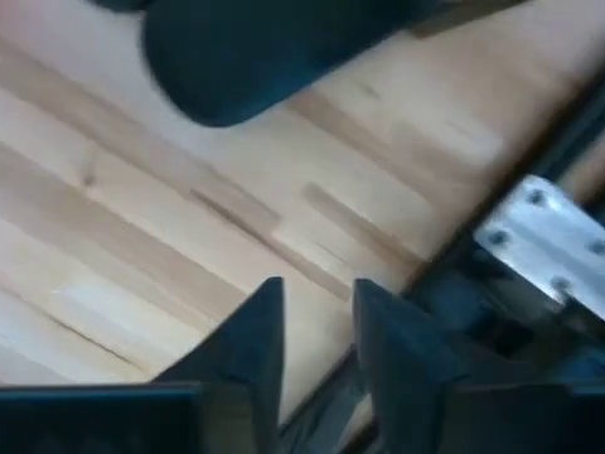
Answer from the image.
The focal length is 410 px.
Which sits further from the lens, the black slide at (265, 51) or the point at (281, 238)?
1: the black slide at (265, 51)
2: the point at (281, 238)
2: the point at (281, 238)
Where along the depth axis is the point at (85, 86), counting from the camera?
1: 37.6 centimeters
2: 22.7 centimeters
2: 22.7 centimeters
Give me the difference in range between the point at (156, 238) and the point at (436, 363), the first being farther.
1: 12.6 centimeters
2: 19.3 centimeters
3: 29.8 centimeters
2: 19.3 centimeters
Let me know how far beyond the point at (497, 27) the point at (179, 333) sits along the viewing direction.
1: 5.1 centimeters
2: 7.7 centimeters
1: 5.1 centimeters
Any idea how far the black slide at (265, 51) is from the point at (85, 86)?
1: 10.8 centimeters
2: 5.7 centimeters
1: 10.8 centimeters
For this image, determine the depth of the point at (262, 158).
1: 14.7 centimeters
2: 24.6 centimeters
2: 24.6 centimeters
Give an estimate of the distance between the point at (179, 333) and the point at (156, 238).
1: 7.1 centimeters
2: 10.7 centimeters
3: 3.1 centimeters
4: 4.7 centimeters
1: 7.1 centimeters
